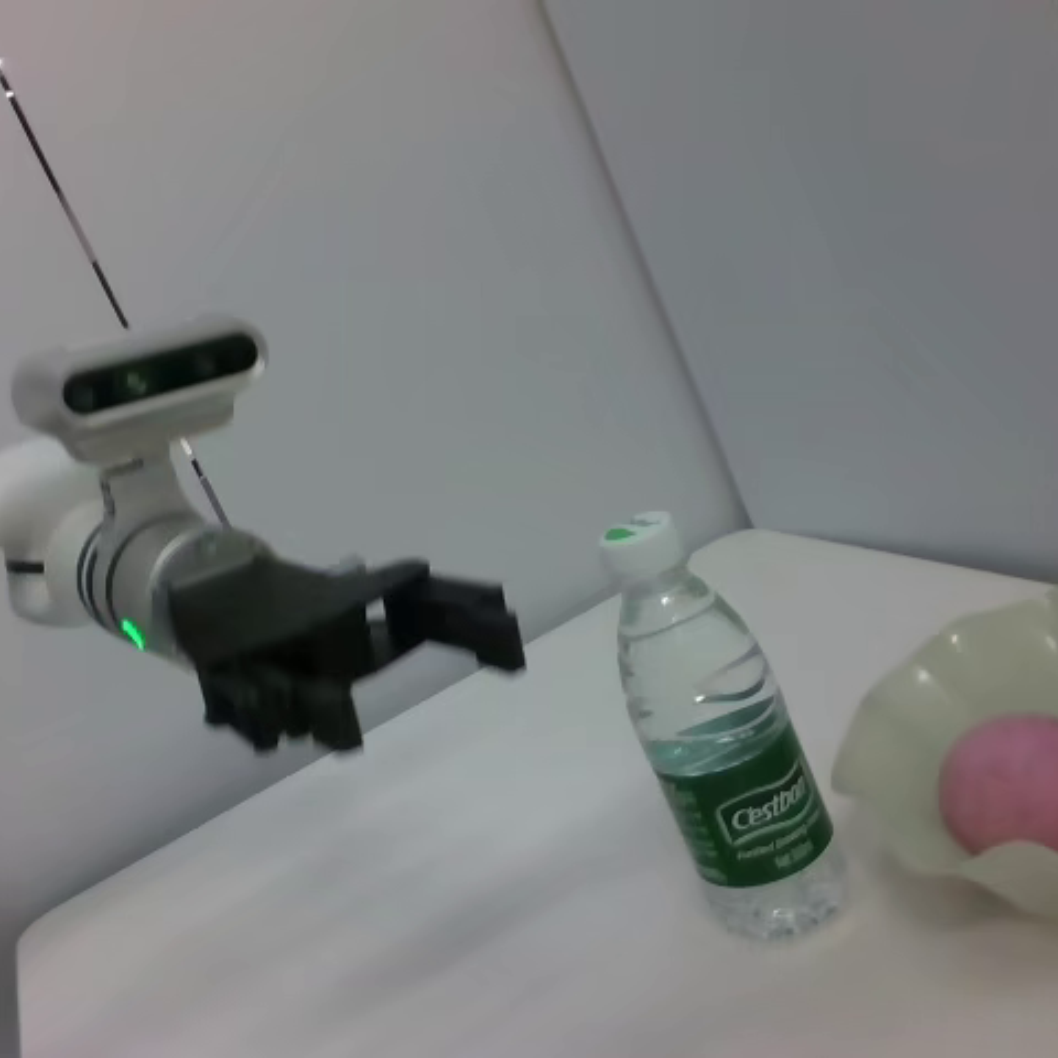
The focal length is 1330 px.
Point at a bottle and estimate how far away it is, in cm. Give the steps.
Position in the image: (706, 706)
Opposite edges: (629, 522), (801, 932)
Size in pixels = √((801 - 629)² + (932 - 522)²) = 445 px
Actual size ≈ 18.0 cm
Depth = focal length · actual size / size in pixels = 1330 · 18.0 / 445 = 53.8 cm
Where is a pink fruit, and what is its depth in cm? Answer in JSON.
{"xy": [1041, 781], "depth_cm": 47.6}
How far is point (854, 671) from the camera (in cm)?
72.1
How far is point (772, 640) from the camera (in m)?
0.799
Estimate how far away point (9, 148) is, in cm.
83.1
